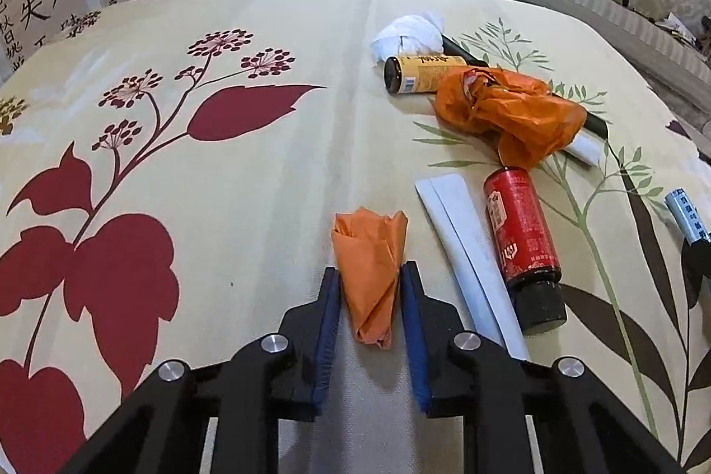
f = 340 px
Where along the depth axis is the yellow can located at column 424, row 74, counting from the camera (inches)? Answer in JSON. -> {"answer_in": 7.8}
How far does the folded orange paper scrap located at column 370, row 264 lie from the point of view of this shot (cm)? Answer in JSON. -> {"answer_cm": 11.8}
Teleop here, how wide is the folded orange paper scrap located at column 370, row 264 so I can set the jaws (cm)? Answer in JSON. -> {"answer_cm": 2.1}
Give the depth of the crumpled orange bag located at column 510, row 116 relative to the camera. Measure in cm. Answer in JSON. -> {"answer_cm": 13.9}
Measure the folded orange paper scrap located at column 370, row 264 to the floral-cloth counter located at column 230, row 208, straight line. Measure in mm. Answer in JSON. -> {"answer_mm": 71}
